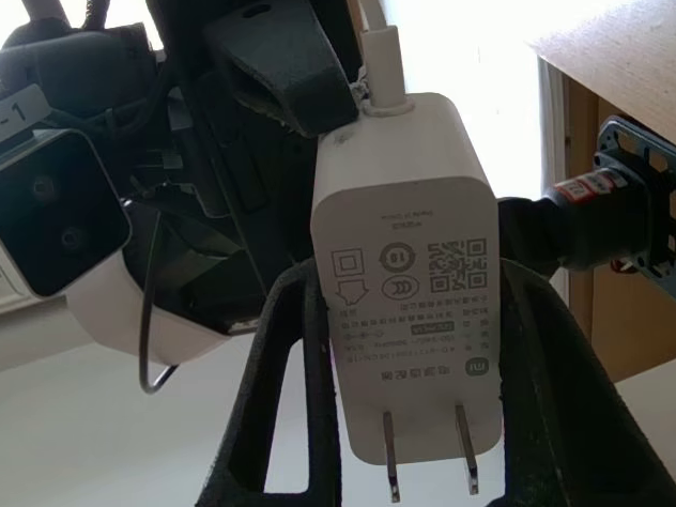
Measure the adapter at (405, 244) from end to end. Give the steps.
True size ≈ 6.7 cm
Edges: (393, 114), (427, 460)
Apparent size = √((427 - 393)² + (460 - 114)²) = 348 px
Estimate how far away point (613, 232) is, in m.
0.603
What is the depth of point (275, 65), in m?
0.147
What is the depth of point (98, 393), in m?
2.513
